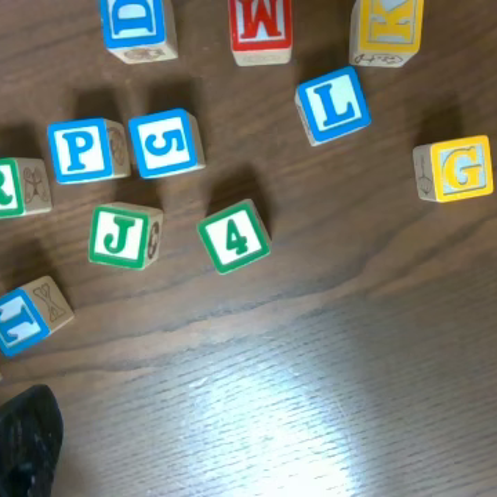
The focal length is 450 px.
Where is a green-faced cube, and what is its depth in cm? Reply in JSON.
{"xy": [232, 232], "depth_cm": 23.3}
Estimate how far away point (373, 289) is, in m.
0.27
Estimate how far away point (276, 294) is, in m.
0.27
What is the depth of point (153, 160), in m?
0.23
